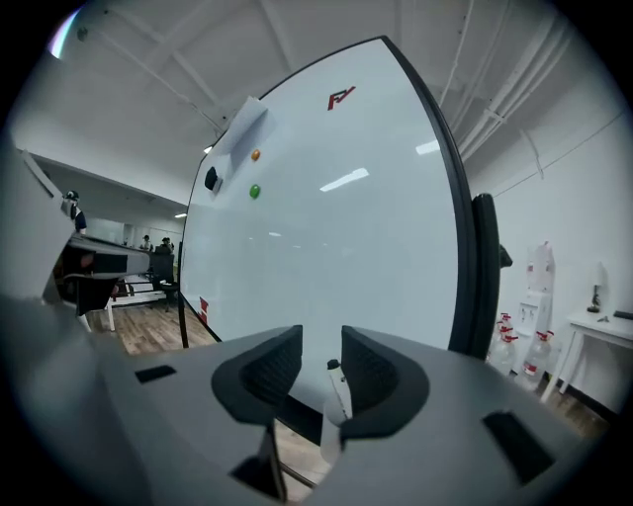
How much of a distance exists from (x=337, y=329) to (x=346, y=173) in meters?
0.206

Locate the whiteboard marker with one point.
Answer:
(338, 386)

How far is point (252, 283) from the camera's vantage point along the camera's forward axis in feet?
0.908

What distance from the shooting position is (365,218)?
0.557 ft

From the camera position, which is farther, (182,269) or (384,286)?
(182,269)

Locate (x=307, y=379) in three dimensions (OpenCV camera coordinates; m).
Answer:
(-0.019, 0.194, 0.190)

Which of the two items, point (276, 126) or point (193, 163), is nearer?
point (276, 126)

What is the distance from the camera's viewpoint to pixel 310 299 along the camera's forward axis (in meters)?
0.201

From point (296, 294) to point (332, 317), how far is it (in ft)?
0.216

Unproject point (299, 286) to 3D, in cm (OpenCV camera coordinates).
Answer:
(-2.9, 4.8, 21.3)

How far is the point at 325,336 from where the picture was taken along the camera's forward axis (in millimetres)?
182

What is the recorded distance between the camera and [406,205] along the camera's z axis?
145 millimetres

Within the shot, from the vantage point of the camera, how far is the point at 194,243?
573mm

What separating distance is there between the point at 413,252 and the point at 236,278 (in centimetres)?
33.9

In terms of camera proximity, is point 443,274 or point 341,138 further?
point 341,138

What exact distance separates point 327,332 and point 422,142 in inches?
10.56

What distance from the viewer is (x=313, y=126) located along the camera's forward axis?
0.772 feet

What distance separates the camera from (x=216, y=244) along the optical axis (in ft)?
1.330
